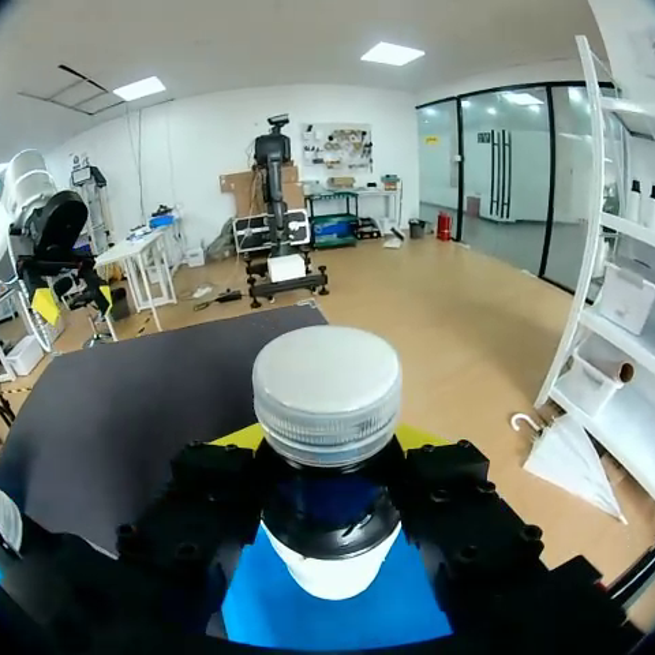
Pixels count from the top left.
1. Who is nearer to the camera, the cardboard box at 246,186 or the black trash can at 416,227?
cardboard box
